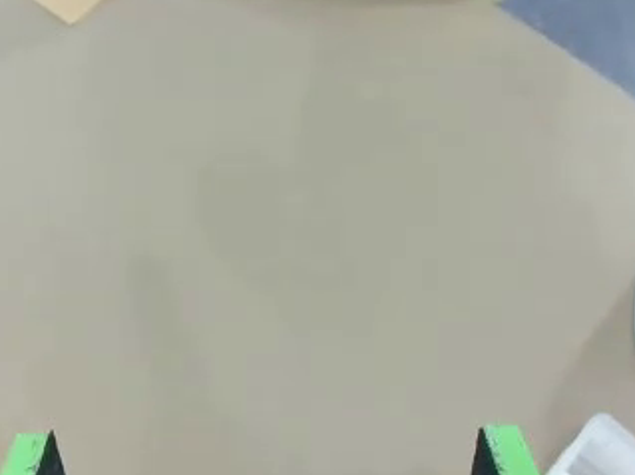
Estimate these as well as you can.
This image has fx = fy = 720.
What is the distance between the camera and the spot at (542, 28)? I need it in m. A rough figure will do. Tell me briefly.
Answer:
Looking through the camera, the spot at (542, 28) is about 1.68 m away.
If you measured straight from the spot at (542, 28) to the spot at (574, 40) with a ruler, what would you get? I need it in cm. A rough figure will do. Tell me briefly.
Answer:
The spot at (542, 28) and the spot at (574, 40) are 8 cm apart.
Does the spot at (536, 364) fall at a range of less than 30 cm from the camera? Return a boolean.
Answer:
False
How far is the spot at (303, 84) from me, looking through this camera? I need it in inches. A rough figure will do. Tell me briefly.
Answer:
The spot at (303, 84) sits 23 in from the camera.
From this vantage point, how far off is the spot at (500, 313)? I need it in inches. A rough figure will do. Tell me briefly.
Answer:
In camera coordinates, the spot at (500, 313) has a depth of 20 in.
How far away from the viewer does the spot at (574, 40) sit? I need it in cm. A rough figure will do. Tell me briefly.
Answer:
In this image, the depth of the spot at (574, 40) is roughly 166 cm.
